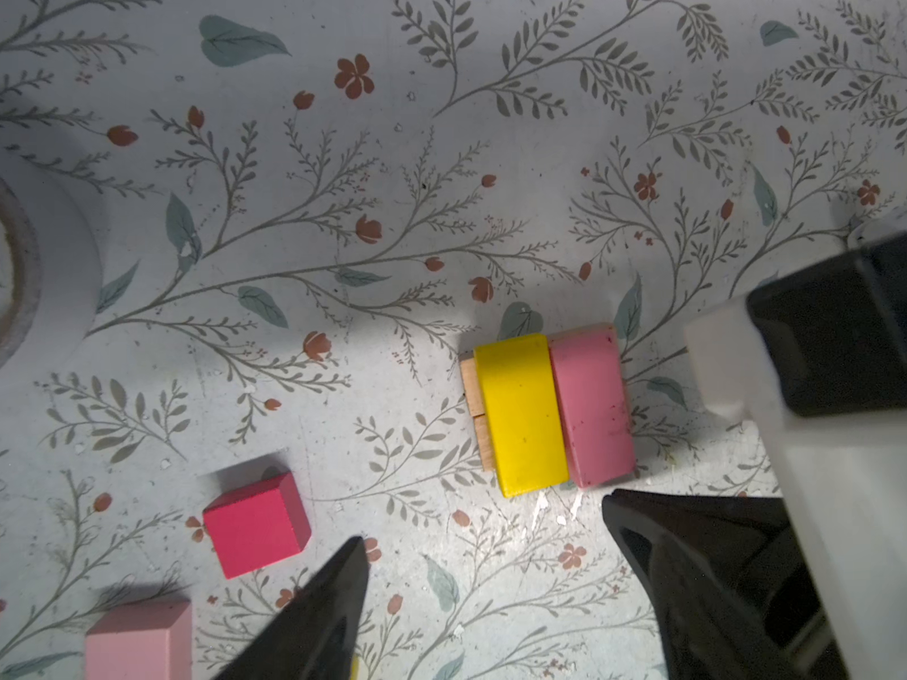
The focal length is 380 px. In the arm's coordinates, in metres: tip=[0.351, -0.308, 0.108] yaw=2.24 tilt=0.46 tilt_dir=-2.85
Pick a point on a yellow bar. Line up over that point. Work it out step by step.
Yellow bar: pixel (520, 412)
Going straight down, the gripper lands at: (469, 444)
Error right in the picture ≈ 0.018 m
Error up in the picture ≈ 0.020 m
Picture right, in the arm's axes = (cos(yaw), sin(yaw)) = (cos(2.24), sin(2.24)) = (-0.620, 0.784)
Picture up, in the arm's axes = (-sin(yaw), cos(yaw)) = (-0.784, -0.620)
Move = error right × picture right + error up × picture up = 0.018 × (-0.620, 0.784) + 0.020 × (-0.784, -0.620) = (-0.027, 0.002) m
New position = tip + move = (0.351, -0.308) + (-0.027, 0.002) = (0.324, -0.306) m
Distance to move = √((-0.027)² + 0.002²) = 0.027 m
Lined up already (within 0.02 m)? 0.027 ≥ 0.02, so no
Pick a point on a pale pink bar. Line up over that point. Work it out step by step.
Pale pink bar: pixel (140, 639)
Going straight down, the gripper lands at: (469, 444)
Error right in the picture ≈ -0.132 m
Error up in the picture ≈ -0.062 m
Picture right, in the arm's axes = (cos(yaw), sin(yaw)) = (cos(2.24), sin(2.24)) = (-0.620, 0.784)
Picture up, in the arm's axes = (-sin(yaw), cos(yaw)) = (-0.784, -0.620)
Move = error right × picture right + error up × picture up = -0.132 × (-0.620, 0.784) + (-0.062) × (-0.784, -0.620) = (0.130, -0.065) m
New position = tip + move = (0.351, -0.308) + (0.130, -0.065) = (0.481, -0.373) m
Distance to move = √(0.130² + (-0.065)²) = 0.145 m
Lined up already (within 0.02 m)? 0.145 ≥ 0.02, so no
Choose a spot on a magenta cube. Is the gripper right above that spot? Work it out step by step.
Magenta cube: pixel (254, 525)
Going straight down, the gripper lands at: (469, 444)
Error right in the picture ≈ -0.089 m
Error up in the picture ≈ -0.023 m
Picture right, in the arm's axes = (cos(yaw), sin(yaw)) = (cos(2.24), sin(2.24)) = (-0.620, 0.784)
Picture up, in the arm's axes = (-sin(yaw), cos(yaw)) = (-0.784, -0.620)
Move = error right × picture right + error up × picture up = -0.089 × (-0.620, 0.784) + (-0.023) × (-0.784, -0.620) = (0.073, -0.056) m
New position = tip + move = (0.351, -0.308) + (0.073, -0.056) = (0.424, -0.364) m
Distance to move = √(0.073² + (-0.056)²) = 0.092 m
Lined up (within 0.02 m)? 0.092 ≥ 0.02, so no
